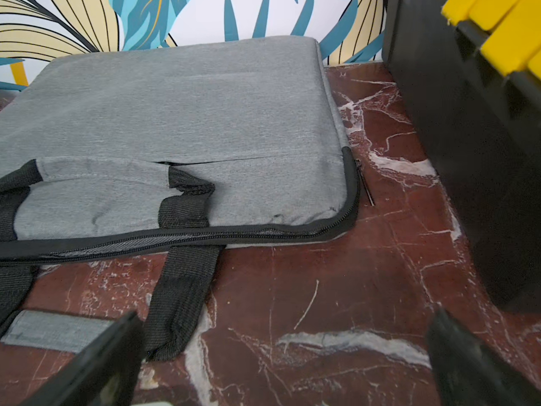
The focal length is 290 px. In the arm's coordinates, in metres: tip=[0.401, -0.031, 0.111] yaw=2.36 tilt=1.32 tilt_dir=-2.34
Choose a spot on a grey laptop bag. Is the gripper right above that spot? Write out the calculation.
Grey laptop bag: at (184, 149)
Where the gripper would land: (296, 400)
Error right in the picture ≈ -0.099 m
Error up in the picture ≈ 0.171 m
Picture right, in the arm's axes = (cos(yaw), sin(yaw)) = (cos(2.36), sin(2.36)) = (-0.710, 0.704)
Picture up, in the arm's axes = (-sin(yaw), cos(yaw)) = (-0.704, -0.710)
Move = error right * picture right + error up * picture up = -0.099 * (-0.710, 0.704) + 0.171 * (-0.704, -0.710) = (-0.050, -0.191) m
Goal = tip + move = (0.401, -0.031) + (-0.050, -0.191) = (0.351, -0.222) m
Length of the move = sqrt((-0.050)^2 + (-0.191)^2) = 0.197 m
Lined up (within 0.02 m)? 0.197 >= 0.02, so no
